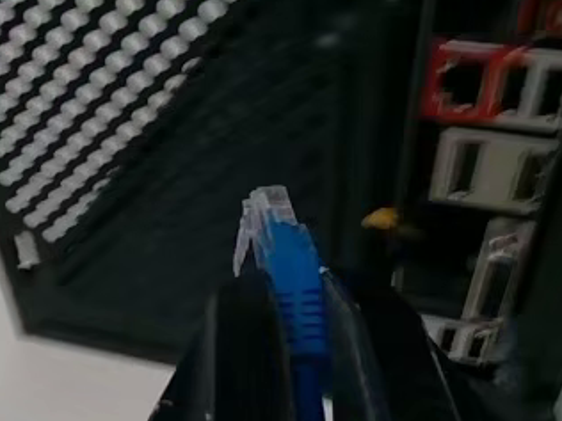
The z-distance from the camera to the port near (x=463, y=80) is 6.5 inches.
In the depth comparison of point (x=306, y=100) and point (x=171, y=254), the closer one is point (x=306, y=100).
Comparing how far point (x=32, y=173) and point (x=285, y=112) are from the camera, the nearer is point (x=285, y=112).
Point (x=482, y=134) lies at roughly 6.8 inches from the camera.
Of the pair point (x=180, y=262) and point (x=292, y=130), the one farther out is point (x=180, y=262).
